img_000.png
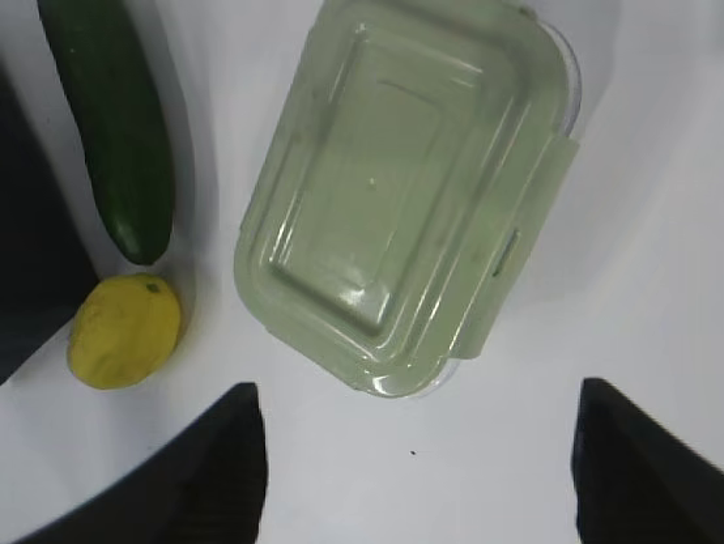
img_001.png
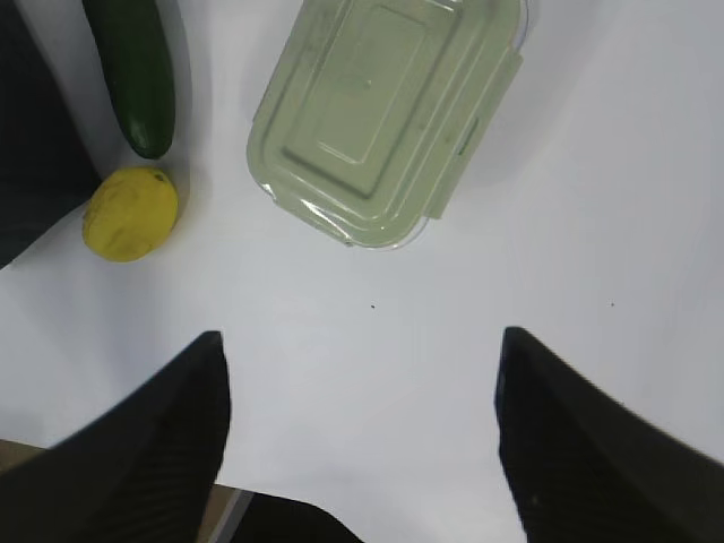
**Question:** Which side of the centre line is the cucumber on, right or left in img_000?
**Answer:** Left.

